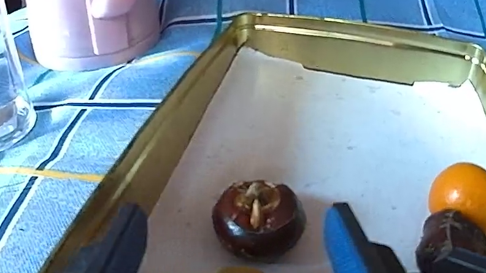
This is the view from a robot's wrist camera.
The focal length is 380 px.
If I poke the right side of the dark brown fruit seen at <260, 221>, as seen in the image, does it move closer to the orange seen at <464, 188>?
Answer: no
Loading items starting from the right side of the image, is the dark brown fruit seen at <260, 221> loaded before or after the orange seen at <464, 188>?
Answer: after
